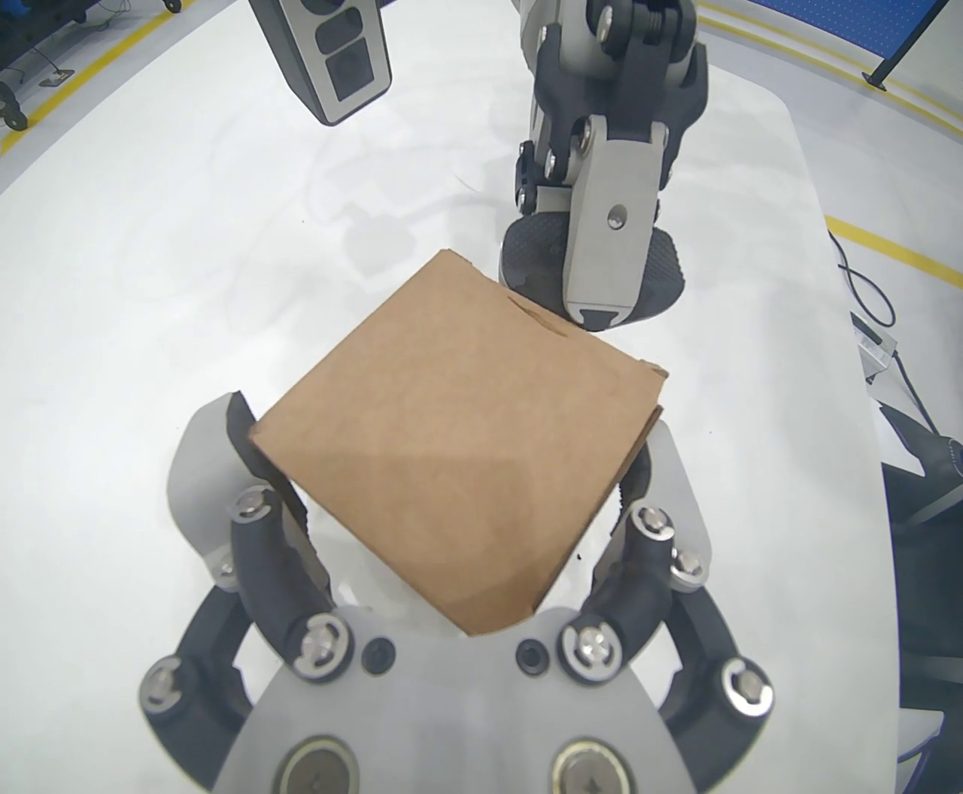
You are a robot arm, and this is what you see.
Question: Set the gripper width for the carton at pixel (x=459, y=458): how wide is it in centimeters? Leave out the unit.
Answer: 8.1

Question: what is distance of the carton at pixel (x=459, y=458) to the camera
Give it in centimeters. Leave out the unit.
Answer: 9.0

